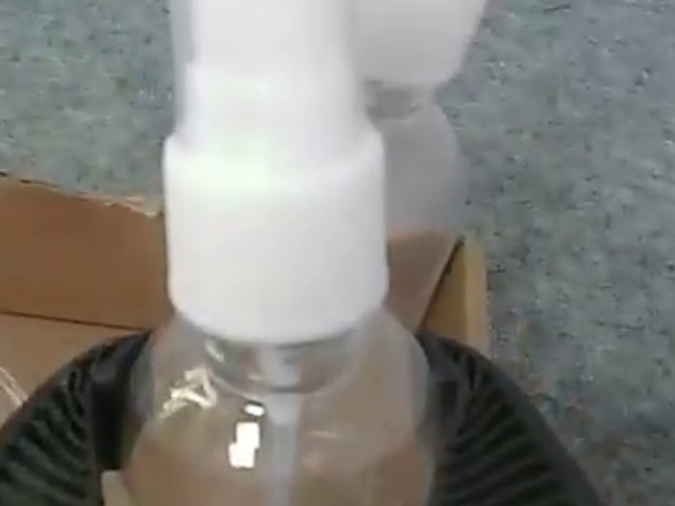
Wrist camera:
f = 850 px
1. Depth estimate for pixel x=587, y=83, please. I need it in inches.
About 11.5 in.
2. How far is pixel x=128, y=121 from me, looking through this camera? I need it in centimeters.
It's 32.3 cm away.
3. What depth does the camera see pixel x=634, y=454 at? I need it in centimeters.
It's 21.6 cm away.
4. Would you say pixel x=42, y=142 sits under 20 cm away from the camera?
no
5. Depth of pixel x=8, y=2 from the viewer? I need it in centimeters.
It's roughly 35.8 cm from the lens.
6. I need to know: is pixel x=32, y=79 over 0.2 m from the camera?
yes
